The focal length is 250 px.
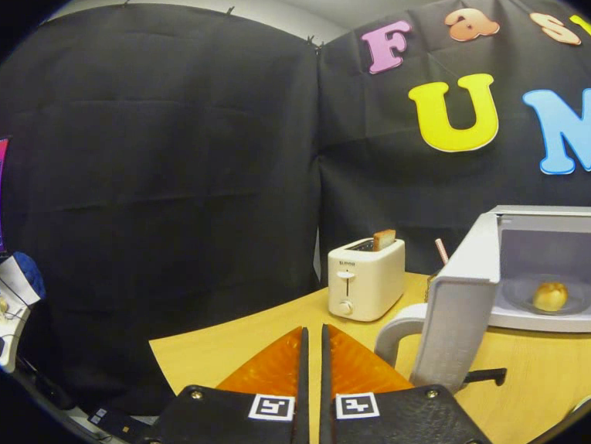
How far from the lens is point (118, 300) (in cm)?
62.3

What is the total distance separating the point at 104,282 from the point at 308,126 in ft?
3.376

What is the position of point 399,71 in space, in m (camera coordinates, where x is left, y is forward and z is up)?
(-0.380, 0.749, 0.670)

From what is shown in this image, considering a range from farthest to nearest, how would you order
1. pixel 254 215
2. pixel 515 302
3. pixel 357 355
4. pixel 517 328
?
1. pixel 254 215
2. pixel 515 302
3. pixel 517 328
4. pixel 357 355

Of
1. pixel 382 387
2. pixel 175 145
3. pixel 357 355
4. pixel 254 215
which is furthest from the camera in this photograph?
pixel 254 215

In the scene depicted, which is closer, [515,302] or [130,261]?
[515,302]

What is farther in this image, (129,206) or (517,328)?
(129,206)

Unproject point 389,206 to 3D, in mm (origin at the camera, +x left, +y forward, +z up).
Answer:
(-323, 828, 61)

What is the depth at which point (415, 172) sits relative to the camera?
2.453 feet

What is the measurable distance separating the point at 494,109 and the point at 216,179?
3.054ft

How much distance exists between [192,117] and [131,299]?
714 mm

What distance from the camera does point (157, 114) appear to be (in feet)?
2.256

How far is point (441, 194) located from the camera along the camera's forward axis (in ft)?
2.242

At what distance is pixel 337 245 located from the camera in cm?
100.7

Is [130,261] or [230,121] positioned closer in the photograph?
[130,261]

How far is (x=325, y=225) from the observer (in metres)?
1.047

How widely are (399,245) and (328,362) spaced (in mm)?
489

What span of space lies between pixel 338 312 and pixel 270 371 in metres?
0.447

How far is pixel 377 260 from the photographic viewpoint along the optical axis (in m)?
0.454

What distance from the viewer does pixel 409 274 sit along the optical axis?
721 mm

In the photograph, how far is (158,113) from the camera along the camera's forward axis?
68.9cm

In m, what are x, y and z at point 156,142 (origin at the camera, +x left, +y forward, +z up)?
(0.454, 0.695, 0.293)

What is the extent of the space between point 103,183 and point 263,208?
1.887 ft
